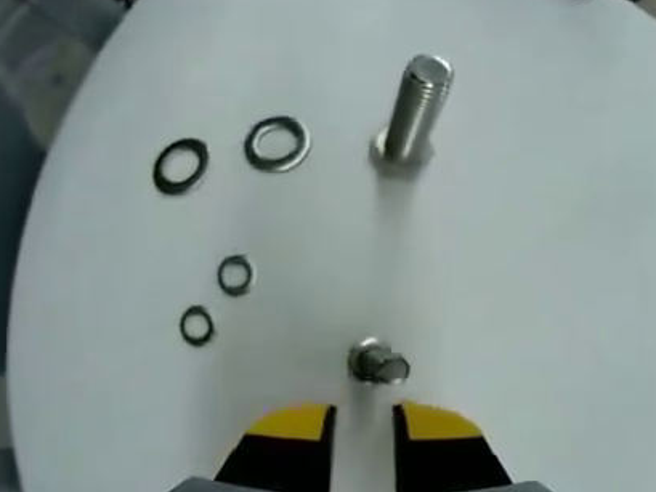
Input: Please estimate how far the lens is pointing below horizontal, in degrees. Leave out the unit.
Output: 73
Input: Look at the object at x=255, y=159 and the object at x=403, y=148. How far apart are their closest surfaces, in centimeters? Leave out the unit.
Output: 3.2
